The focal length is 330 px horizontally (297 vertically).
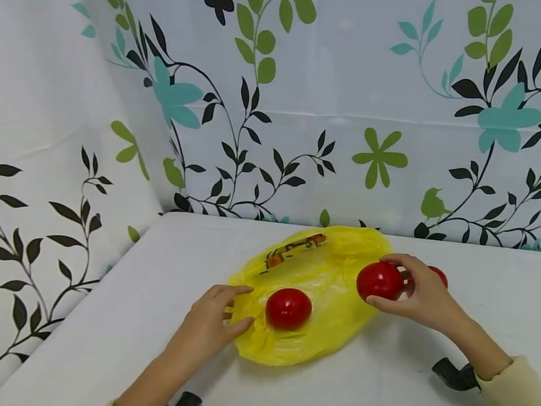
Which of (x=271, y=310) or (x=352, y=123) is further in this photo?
(x=352, y=123)

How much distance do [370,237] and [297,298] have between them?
179 millimetres

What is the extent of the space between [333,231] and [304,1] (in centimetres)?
38.4

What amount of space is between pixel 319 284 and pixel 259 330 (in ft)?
0.427

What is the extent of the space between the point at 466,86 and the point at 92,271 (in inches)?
27.13

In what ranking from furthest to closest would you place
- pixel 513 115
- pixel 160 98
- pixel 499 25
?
pixel 160 98
pixel 513 115
pixel 499 25

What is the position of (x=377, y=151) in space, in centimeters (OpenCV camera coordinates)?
(19.3, -10.6, 58.2)

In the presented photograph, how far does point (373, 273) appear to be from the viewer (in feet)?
1.446

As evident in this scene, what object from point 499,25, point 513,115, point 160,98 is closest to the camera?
point 499,25

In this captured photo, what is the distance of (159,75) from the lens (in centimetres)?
59.2

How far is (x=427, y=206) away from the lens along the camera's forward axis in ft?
2.032

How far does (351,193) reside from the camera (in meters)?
0.653

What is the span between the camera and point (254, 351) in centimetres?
42.5

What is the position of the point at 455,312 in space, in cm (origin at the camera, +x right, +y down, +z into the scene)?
(21.9, 14.6, 35.8)

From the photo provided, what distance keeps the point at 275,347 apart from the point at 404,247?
1.247 ft

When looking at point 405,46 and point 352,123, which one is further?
point 352,123

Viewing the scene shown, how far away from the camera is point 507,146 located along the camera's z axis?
0.511 meters

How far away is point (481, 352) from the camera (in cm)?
32.9

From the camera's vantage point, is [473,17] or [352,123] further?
[352,123]

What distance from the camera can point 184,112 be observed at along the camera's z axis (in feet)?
2.044

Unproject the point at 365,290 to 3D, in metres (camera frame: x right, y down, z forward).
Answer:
(0.130, 0.135, 0.439)

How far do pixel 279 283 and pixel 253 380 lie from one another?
0.172 meters

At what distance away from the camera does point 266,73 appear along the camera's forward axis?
544 millimetres
